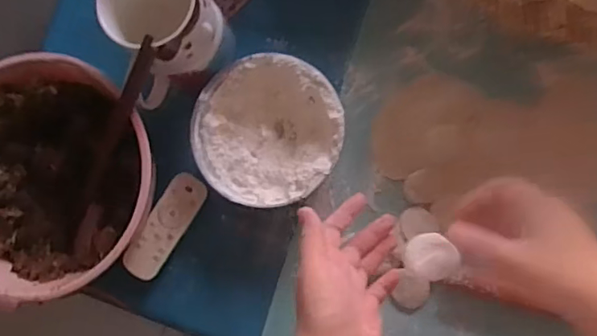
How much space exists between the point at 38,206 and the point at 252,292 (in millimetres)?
221

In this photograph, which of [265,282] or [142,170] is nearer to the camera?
[142,170]

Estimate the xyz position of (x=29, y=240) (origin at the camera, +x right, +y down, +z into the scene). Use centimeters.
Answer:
(-25.3, 6.9, 50.6)

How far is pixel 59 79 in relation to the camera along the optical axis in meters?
0.489

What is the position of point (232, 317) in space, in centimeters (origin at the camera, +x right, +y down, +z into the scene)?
(-6.4, 14.5, 52.0)

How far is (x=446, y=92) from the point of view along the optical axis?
50.9 cm

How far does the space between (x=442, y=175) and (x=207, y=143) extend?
0.729ft

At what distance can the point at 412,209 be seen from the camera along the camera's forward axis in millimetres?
503

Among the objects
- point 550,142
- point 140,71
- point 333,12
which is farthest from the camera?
point 333,12

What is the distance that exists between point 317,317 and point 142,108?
25.9 cm

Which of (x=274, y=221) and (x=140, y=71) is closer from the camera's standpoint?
(x=140, y=71)

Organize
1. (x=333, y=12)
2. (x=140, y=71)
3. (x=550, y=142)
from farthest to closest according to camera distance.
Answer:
(x=333, y=12), (x=550, y=142), (x=140, y=71)

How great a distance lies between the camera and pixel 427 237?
410 millimetres

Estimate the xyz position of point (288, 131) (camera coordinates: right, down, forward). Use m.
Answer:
(-0.010, -0.036, 0.529)

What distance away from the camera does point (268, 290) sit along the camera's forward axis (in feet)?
1.699

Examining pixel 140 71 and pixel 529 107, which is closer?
pixel 140 71

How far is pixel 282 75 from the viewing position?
51.9 cm

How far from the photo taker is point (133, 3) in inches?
18.64

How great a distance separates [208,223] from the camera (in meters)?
0.535

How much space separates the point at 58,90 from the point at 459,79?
375 millimetres

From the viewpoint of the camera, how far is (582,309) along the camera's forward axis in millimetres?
318

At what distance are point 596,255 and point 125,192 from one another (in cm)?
38.9

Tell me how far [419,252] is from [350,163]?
14.1cm
